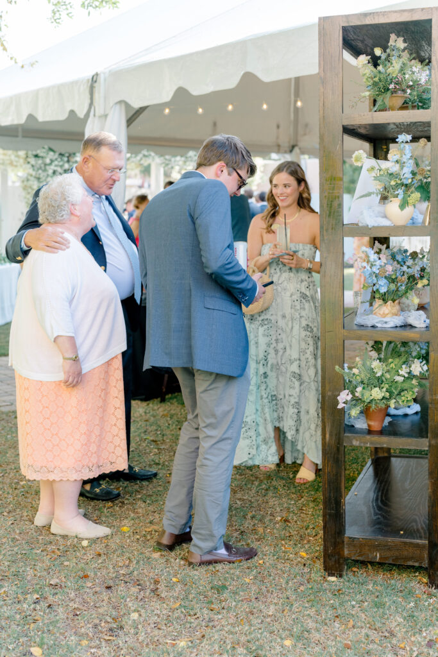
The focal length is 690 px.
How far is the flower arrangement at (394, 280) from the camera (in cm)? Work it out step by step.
Endpoints: (360, 269), (429, 269)
Physical span ≈ 28.1 cm
Span in pixels = 429 − 360 = 69 px
Distance from the camera = focal length × physical span / span in pixels = 690 × 28.1 / 69 = 281.0 cm
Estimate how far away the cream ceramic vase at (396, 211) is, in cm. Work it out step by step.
Endpoints: (385, 205), (411, 218)
Physical span ≈ 11.1 cm
Span in pixels = √((411 − 385)² + (218 − 205)²) = 29 px
Distance from the camera = focal length × physical span / span in pixels = 690 × 11.1 / 29 = 264.1 cm
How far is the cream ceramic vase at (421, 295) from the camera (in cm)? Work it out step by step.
Endpoints: (422, 287), (422, 306)
Physical span ≈ 8.9 cm
Span in pixels = 306 − 287 = 19 px
Distance from the camera = focal length × physical span / span in pixels = 690 × 8.9 / 19 = 323.2 cm
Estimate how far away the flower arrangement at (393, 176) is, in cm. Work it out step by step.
Endpoints: (402, 133), (401, 210)
Physical span ≈ 29.6 cm
Span in pixels = √((402 − 401)² + (210 − 133)²) = 77 px
Distance from the camera = focal length × physical span / span in pixels = 690 × 29.6 / 77 = 265.2 cm
